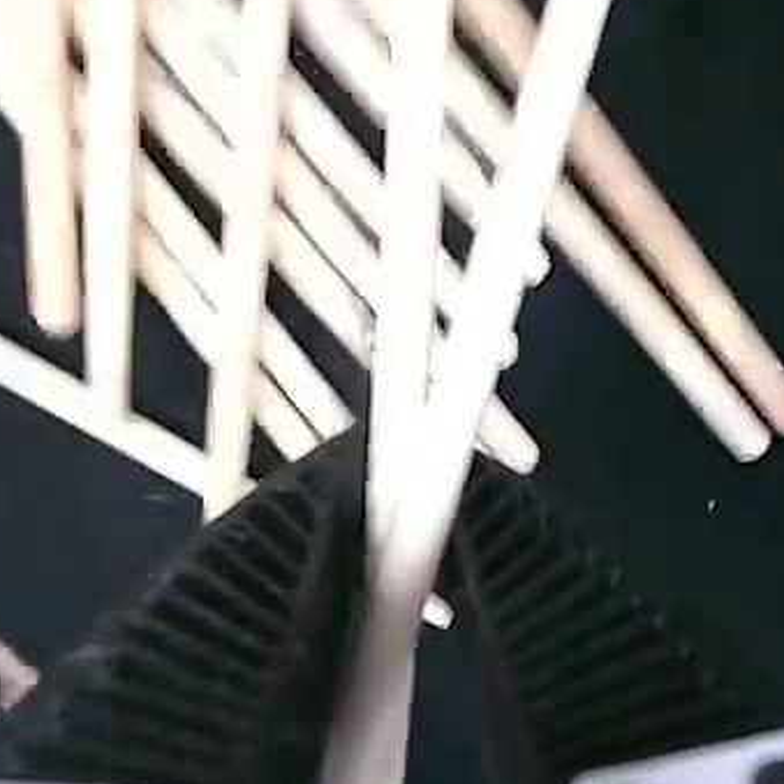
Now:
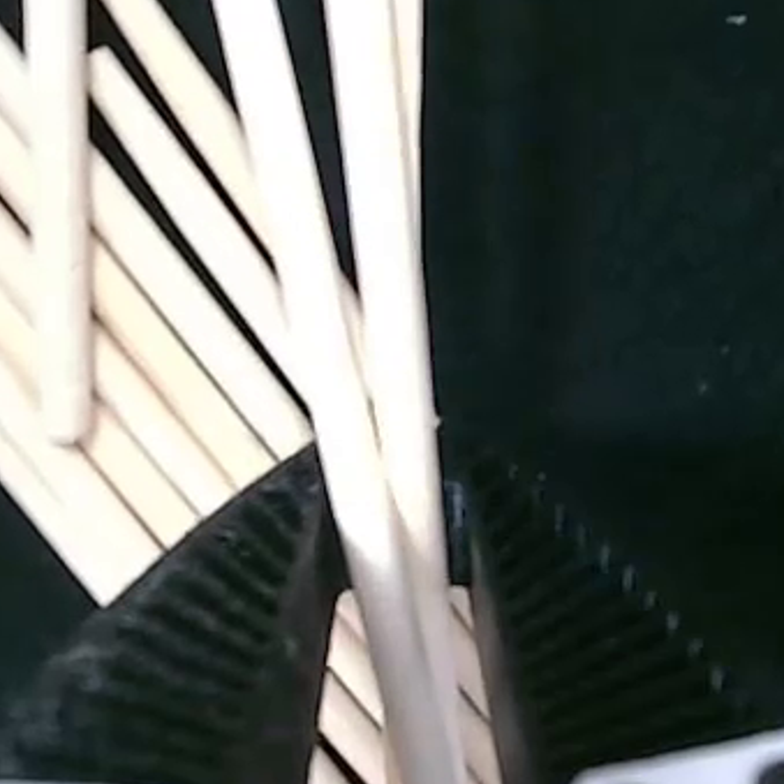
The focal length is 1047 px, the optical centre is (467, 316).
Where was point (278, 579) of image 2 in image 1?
on the gripper
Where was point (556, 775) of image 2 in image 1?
on the gripper
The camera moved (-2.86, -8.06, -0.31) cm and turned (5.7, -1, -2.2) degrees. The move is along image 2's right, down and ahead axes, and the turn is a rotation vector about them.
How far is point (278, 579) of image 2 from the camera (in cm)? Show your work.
Same point in image 1: it moves with the camera, so can't triangulate
Depth by eye ≈ 10.3 cm
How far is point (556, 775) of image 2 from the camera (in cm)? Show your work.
Same point in image 1: it moves with the camera, so can't triangulate
Depth by eye ≈ 8.3 cm
